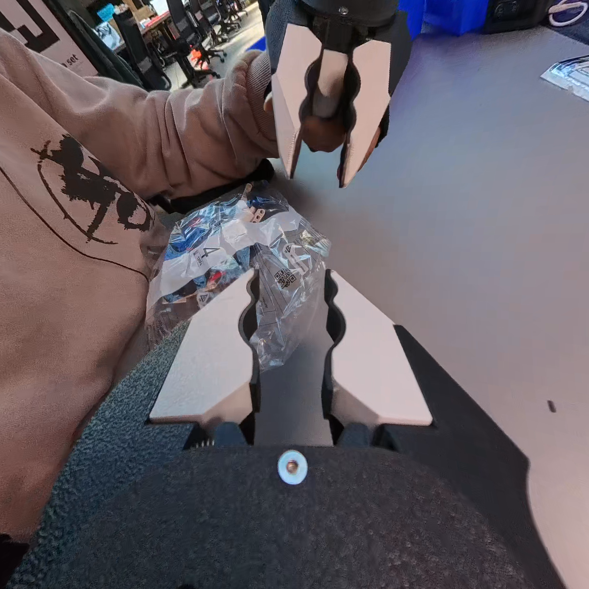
(1) How far into the scene is the printed sheet at (570, 76), counting from the camera in mm?
Solution: 269 mm.
(2) Distance, the surface at (112, 375) to the printed sheet at (570, 76) in mm?
Solution: 597 mm.
(3) Which would the camera see as farther away: the grey table at (462, 255) or the surface at (362, 71)?
Solution: The grey table at (462, 255).
(4) What's the range from the camera to the surface at (82, 326) in mm?
Solution: 255 mm.
(5) Compute the depth of the surface at (242, 163) in camera coordinates. Report lengths in mm.
Solution: 316 mm.
(6) Could you estimate how far the surface at (575, 73) is from the camera in mm?
Solution: 267 mm.
(7) Can you tell me which is farther away, the surface at (112, 375) or the surface at (0, 364)?
Solution: The surface at (112, 375).
